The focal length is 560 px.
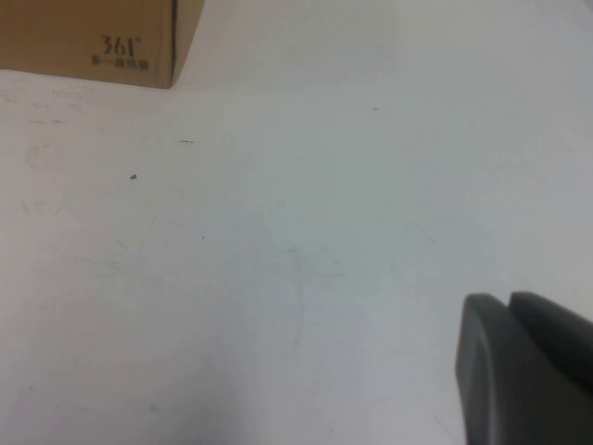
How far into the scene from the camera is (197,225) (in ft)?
0.96

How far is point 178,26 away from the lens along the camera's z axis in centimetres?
36.0

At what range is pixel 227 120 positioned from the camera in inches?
14.44

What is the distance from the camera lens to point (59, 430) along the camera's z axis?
0.686 ft

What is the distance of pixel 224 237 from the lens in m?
0.29

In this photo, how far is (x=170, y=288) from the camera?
0.26 m

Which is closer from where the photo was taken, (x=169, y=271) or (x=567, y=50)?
(x=169, y=271)

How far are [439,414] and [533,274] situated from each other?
0.343ft

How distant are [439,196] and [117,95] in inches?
8.58

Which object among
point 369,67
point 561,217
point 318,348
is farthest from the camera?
point 369,67

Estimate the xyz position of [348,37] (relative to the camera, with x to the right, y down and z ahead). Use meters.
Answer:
(0.046, -0.166, 0.475)

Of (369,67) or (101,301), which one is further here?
(369,67)

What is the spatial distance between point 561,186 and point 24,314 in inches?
12.11

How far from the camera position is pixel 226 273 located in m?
0.27

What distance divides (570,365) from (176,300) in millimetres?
194

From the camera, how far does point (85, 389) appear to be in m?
0.22

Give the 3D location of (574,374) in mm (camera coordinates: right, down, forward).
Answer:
(43, 22, 88)

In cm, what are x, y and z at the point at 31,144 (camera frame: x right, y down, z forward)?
(-15.2, -5.2, 32.8)

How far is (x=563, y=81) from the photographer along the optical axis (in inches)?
18.01

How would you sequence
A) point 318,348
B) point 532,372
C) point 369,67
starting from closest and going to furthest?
1. point 532,372
2. point 318,348
3. point 369,67

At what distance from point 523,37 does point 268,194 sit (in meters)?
0.33

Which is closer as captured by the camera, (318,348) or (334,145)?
(318,348)

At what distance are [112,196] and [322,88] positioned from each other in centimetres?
18.0
